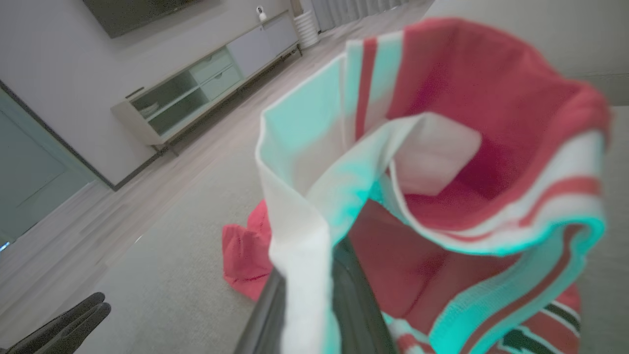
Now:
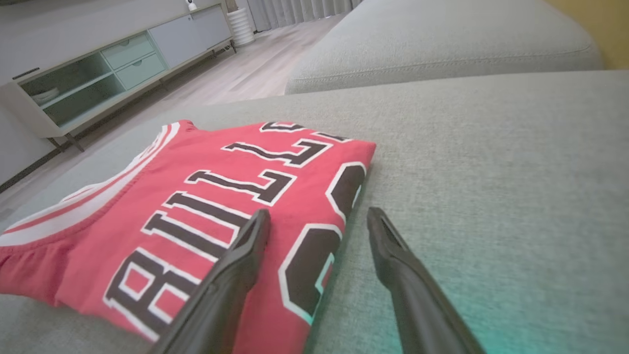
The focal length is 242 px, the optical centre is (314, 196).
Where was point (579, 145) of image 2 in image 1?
out of view
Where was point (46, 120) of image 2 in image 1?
[150, 130]
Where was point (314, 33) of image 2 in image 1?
[380, 27]
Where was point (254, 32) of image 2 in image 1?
[318, 33]
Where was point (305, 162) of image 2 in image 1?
moved
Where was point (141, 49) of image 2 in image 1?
[221, 63]
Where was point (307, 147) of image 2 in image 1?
moved
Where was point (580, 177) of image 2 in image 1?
out of view
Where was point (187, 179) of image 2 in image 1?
moved
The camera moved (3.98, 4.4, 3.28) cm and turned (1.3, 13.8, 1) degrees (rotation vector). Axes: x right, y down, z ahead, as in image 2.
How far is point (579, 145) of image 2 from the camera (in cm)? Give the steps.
Same point in image 1: out of view, so can't triangulate
Depth by eye ≈ 12.7 cm
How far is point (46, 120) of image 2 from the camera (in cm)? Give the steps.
Same point in image 1: (150, 130)
Lens distortion: too large to triangulate
Depth by eye ≈ 143.5 cm
